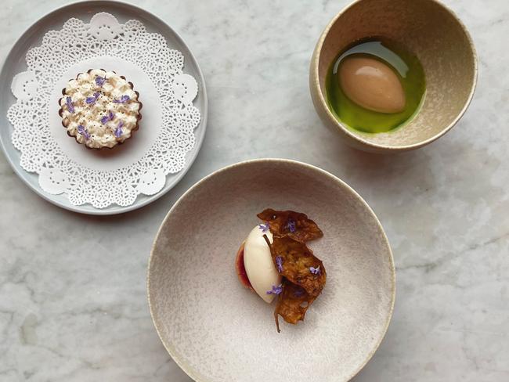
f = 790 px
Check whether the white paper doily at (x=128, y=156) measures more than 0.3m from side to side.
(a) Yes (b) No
b
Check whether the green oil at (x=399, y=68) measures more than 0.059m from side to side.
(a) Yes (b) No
a
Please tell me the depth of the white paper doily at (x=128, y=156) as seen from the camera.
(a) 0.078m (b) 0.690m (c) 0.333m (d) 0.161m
b
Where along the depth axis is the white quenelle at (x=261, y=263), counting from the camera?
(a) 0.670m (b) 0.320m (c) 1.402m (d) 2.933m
a
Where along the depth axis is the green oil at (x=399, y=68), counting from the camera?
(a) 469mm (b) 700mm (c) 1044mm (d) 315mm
b
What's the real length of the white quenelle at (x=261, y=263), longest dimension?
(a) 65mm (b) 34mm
a
